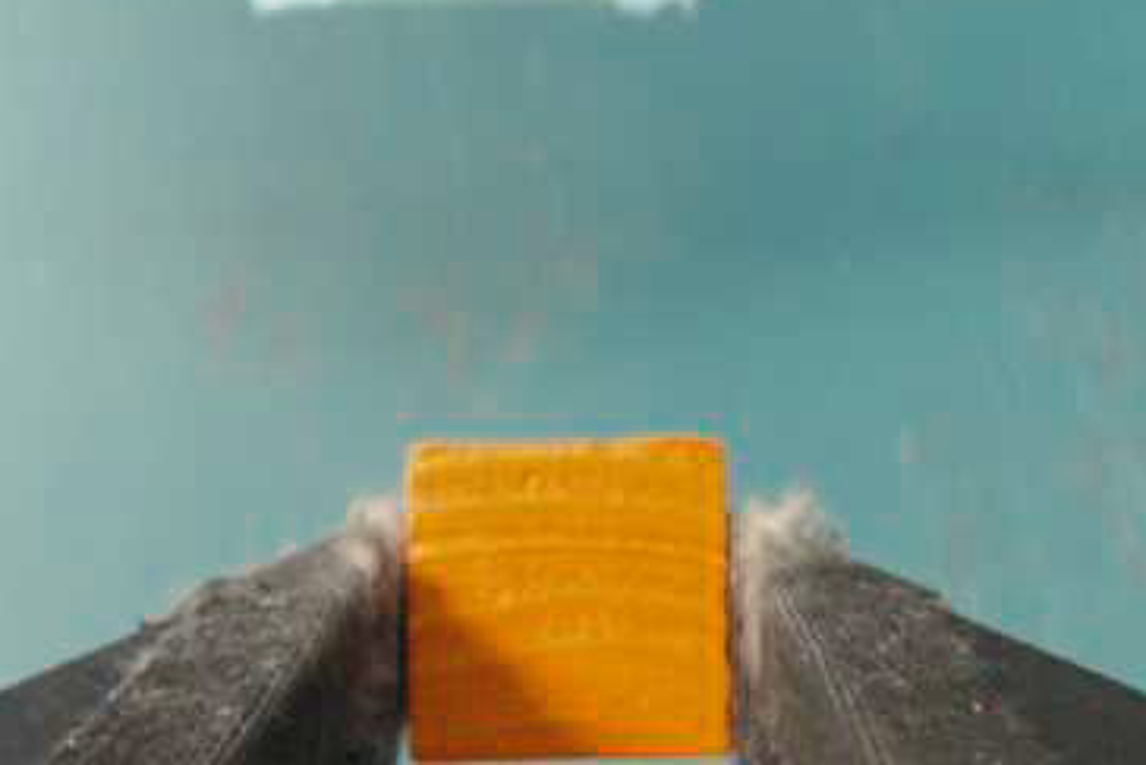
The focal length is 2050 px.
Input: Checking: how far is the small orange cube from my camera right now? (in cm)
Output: 13.9 cm.
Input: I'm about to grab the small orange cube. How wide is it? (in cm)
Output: 2.2 cm.
